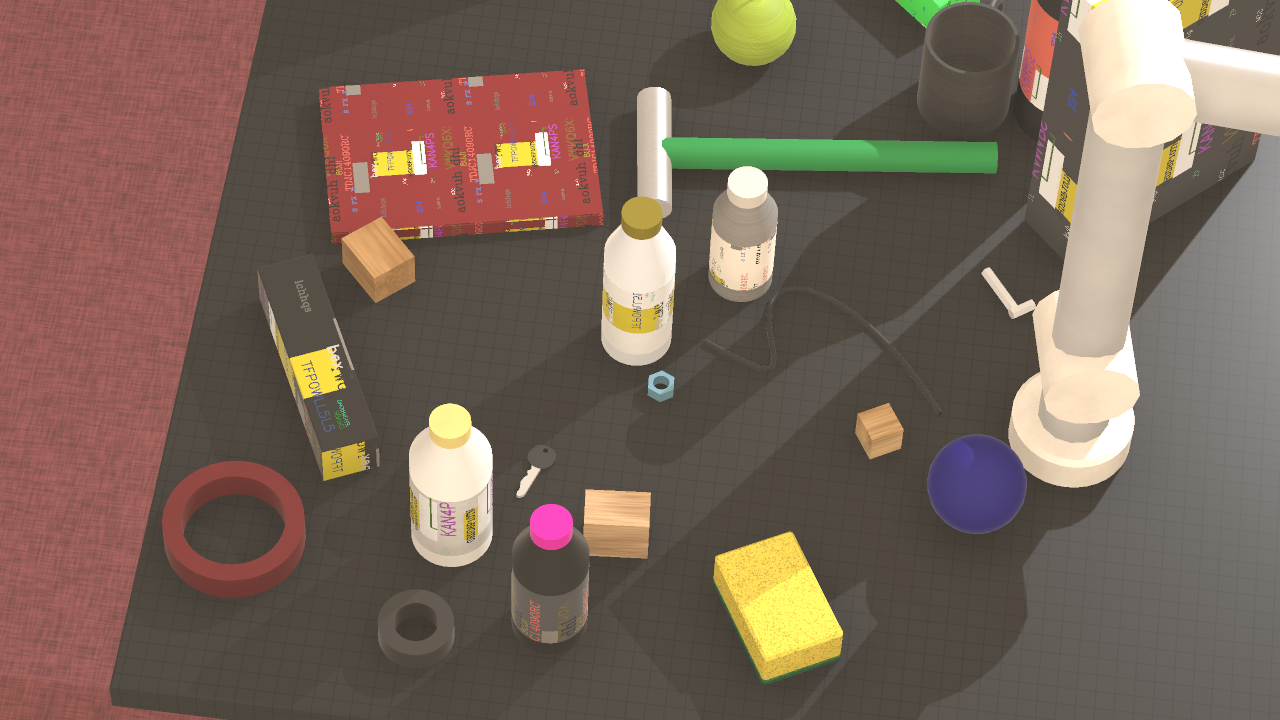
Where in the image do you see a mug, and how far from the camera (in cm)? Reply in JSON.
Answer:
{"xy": [968, 68], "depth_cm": 332.1}

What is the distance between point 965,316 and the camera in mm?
3188

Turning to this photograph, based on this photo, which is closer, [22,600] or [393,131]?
[393,131]

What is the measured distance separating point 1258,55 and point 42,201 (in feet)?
6.138

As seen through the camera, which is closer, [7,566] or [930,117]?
[930,117]

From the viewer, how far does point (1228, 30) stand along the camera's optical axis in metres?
3.087

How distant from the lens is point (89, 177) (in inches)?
171.10

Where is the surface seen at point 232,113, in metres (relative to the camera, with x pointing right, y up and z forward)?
(-0.430, 0.260, 4.399)

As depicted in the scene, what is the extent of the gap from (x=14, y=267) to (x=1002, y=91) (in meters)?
1.384

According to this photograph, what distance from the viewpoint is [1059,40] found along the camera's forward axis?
3055 mm

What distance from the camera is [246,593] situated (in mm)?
3023

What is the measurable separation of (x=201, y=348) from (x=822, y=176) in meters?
0.505

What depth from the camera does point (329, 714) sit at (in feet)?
9.762

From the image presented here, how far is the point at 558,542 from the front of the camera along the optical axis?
2.908m

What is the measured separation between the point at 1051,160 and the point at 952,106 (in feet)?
0.427

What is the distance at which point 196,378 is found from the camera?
10.286 feet

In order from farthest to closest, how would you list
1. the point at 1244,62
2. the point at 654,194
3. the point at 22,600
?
1. the point at 22,600
2. the point at 654,194
3. the point at 1244,62

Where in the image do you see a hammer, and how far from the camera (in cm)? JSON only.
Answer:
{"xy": [784, 152], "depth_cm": 324.3}

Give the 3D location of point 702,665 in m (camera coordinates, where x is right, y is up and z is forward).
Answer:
(0.045, -0.220, 3.005)
